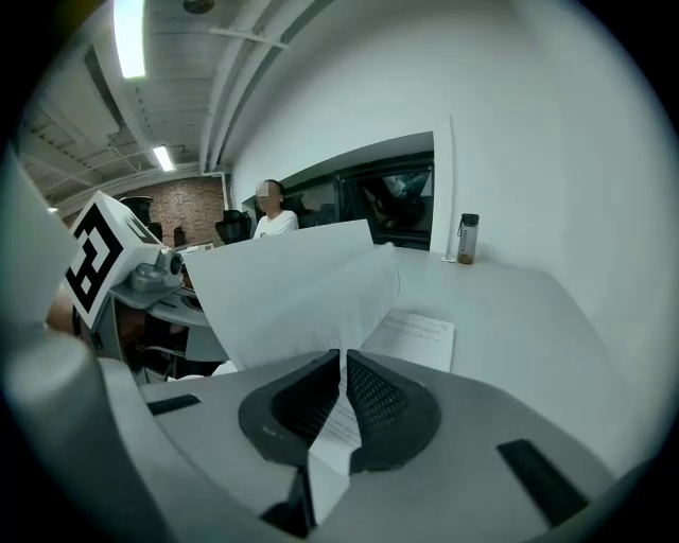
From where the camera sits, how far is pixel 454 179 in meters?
0.59

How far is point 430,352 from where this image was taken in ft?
0.66

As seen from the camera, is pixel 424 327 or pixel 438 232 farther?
pixel 438 232

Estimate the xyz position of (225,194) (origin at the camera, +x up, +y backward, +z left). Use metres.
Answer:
(1.854, -3.106, 2.815)

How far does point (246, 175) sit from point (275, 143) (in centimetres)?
119.3

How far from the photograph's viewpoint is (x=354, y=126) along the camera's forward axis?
80.9 cm

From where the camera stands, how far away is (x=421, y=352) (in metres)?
0.20

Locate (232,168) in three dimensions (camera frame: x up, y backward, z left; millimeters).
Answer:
(2315, -2780, 2456)

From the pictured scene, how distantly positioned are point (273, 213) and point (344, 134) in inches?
28.81

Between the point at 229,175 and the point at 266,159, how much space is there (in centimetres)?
245.8

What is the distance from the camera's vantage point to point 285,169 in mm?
1406

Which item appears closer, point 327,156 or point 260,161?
point 327,156

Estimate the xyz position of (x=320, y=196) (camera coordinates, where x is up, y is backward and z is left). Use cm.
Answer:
(81.0, -161.9, 24.2)

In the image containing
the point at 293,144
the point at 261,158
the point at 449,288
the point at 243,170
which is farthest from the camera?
the point at 243,170

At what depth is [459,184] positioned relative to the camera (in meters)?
0.58

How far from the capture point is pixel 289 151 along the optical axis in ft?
4.29

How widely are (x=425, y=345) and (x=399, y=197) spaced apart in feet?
3.81

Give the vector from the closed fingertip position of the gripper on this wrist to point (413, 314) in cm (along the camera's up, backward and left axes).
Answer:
(-2.8, -18.2, -14.0)

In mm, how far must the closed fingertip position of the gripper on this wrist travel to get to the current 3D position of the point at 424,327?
210

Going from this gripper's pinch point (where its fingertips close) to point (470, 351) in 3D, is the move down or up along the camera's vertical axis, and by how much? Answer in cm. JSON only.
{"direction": "down", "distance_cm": 6.6}

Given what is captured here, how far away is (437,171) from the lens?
2.033 feet

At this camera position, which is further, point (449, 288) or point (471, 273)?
point (471, 273)

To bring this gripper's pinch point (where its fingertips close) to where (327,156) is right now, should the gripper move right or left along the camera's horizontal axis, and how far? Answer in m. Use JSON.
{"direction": "left", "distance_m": 0.112}

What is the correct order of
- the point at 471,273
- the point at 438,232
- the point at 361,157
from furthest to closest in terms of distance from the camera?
the point at 361,157 → the point at 438,232 → the point at 471,273

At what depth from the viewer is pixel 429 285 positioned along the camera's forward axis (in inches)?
15.98

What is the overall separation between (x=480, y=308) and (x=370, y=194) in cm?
123.6

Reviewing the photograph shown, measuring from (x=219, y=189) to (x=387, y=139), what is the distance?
13.837ft
